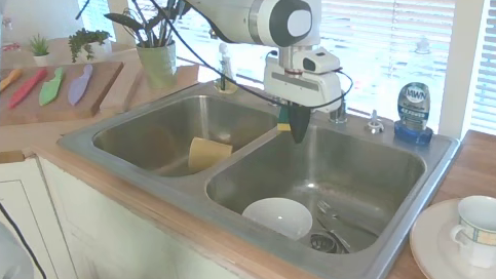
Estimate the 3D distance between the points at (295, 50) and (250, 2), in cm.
13.0
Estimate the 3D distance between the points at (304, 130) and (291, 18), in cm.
27.5
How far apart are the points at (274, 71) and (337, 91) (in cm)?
16.2
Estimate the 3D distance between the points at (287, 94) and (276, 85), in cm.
3.6
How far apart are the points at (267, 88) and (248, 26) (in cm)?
22.0
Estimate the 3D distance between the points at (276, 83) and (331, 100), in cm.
15.1
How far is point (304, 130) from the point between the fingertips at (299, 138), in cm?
2.6
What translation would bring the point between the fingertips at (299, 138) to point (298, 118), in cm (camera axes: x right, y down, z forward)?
-0.3, -4.5, -3.3
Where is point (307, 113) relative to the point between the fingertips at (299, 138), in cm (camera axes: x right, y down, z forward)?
1.7, -5.6, -3.5
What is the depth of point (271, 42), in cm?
69.4
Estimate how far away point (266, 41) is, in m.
0.698
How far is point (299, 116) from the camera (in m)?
0.850
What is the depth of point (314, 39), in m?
0.777
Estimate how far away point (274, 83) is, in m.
0.873
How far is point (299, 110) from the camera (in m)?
0.845
